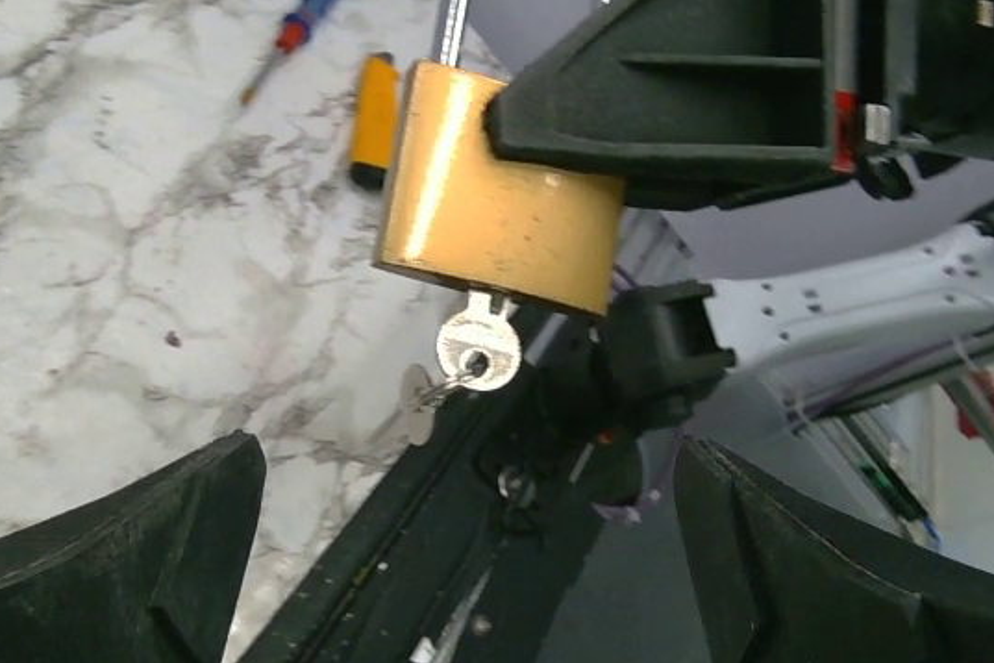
Is the padlock located within 0.04 m of the gripper's pointing line? Reply YES or NO.

YES

When the silver key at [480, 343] is moved to the padlock, is the motion up or down in the image?

up

Would a 0.062 m advance of the gripper push its fingertips past the spot where they're even with the padlock? Reply YES or NO.

YES

